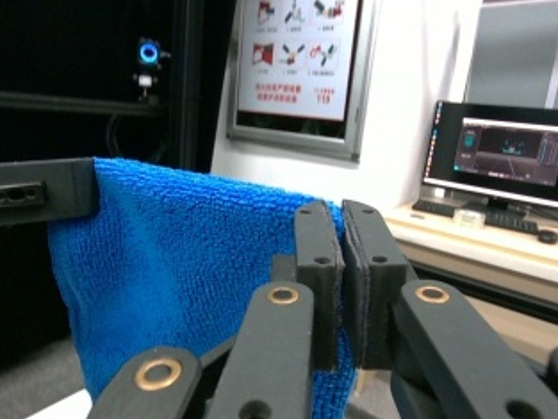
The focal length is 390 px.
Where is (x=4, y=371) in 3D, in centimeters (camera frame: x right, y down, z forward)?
(-96.9, 57.5, 141.6)

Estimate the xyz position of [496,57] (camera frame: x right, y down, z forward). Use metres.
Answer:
(0.925, -0.645, 1.588)

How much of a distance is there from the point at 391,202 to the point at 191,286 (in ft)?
4.562

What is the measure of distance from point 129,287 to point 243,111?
1510mm

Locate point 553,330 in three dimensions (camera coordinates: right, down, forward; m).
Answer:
(0.801, 0.354, 1.083)

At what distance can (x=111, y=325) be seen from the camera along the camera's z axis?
188 millimetres

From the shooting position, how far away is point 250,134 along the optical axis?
1596 mm

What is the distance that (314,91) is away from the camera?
1393 millimetres

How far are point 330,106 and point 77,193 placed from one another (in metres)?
1.277

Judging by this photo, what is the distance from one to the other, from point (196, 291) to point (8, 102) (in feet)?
3.937

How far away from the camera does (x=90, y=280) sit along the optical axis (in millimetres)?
184

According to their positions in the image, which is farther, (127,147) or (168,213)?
(127,147)

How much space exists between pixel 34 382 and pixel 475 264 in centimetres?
152.1

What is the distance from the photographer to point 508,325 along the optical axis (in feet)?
3.821

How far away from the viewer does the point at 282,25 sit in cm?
143.7

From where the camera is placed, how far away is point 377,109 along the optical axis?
1.304 meters

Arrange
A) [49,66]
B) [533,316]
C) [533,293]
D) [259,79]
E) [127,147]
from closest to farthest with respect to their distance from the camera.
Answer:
[533,316], [533,293], [49,66], [127,147], [259,79]

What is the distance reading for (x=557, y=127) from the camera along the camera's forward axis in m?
1.301

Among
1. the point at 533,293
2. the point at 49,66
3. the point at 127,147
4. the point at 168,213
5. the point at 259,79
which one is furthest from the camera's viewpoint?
the point at 259,79

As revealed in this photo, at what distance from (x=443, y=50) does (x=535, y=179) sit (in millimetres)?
640

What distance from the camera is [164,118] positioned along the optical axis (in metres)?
1.474

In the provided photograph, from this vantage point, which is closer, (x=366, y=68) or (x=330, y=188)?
(x=366, y=68)

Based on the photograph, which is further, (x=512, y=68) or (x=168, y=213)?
(x=512, y=68)
